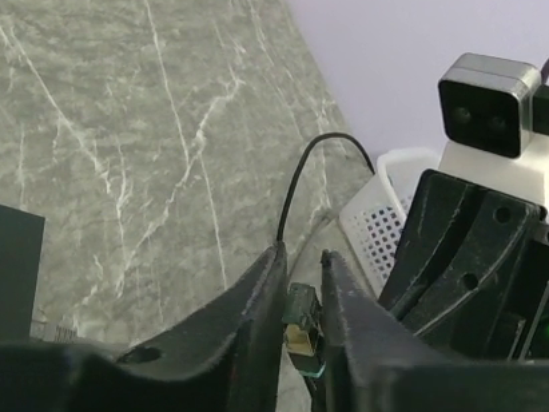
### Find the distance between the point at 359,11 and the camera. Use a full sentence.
Along the camera's viewing axis, the point at 359,11 is 863 millimetres out.

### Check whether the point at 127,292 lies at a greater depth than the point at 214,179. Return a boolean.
False

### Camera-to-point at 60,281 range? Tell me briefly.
The depth at the point at 60,281 is 382 millimetres.

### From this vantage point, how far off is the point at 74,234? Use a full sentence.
In this image, the depth of the point at 74,234 is roughly 406 millimetres.

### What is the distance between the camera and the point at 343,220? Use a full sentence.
The photo places the point at 343,220 at a depth of 695 millimetres.

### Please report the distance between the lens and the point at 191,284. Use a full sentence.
By my estimate, the point at 191,284 is 468 millimetres from the camera.

